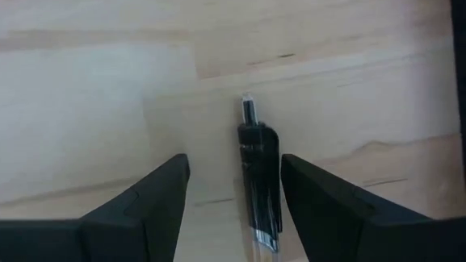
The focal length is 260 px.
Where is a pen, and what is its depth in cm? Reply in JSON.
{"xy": [260, 174], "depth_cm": 9.9}
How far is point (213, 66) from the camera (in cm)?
10.0
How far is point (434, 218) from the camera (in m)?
0.116
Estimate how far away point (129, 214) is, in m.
0.060
